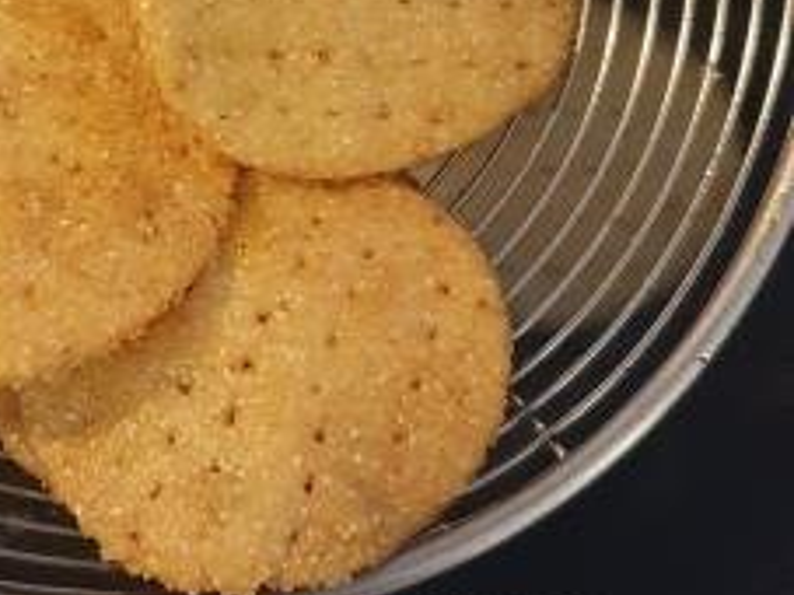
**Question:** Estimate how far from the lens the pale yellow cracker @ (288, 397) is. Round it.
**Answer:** Somewhere near 40 centimeters.

